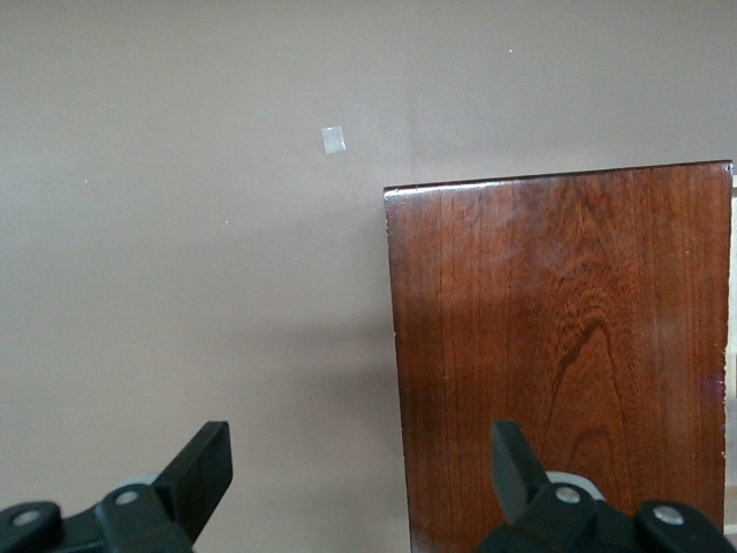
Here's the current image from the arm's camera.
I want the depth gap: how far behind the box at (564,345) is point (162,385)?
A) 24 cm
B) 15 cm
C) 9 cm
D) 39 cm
A
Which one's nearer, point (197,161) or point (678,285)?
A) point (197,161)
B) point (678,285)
B
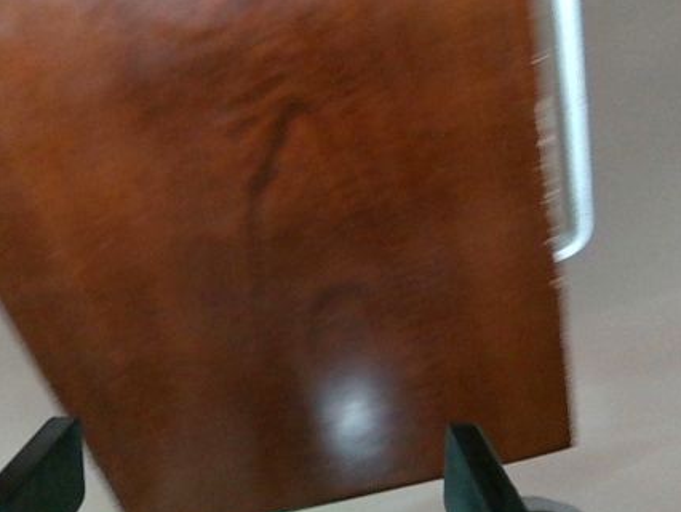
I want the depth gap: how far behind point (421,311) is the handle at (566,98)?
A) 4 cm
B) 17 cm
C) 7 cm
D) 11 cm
B
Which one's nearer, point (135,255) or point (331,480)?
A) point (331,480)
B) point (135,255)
B
